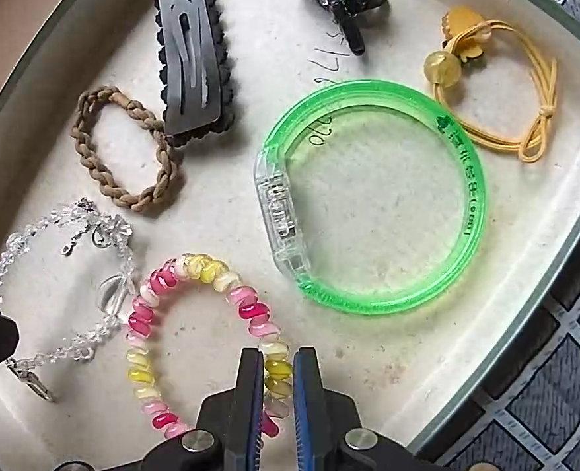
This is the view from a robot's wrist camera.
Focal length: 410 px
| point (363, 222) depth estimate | 13.8cm |
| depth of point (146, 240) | 15.3cm |
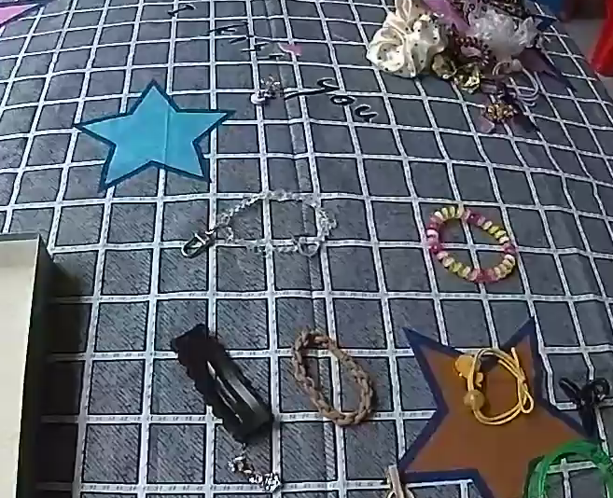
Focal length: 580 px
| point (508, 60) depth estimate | 58.0cm |
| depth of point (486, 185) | 47.8cm |
